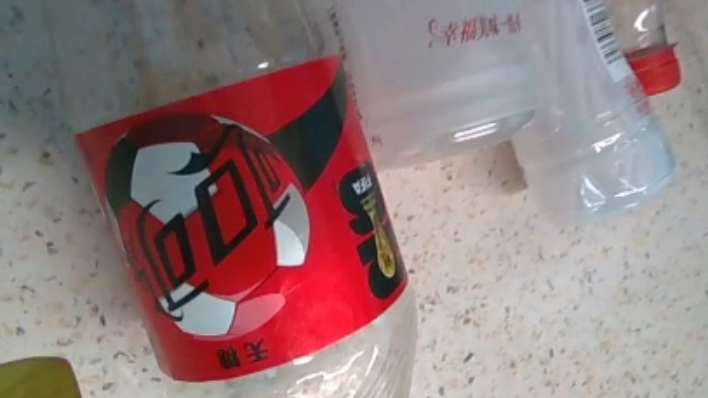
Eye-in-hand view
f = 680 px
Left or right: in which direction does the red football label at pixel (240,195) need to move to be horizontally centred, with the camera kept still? right
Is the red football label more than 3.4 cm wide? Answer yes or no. yes
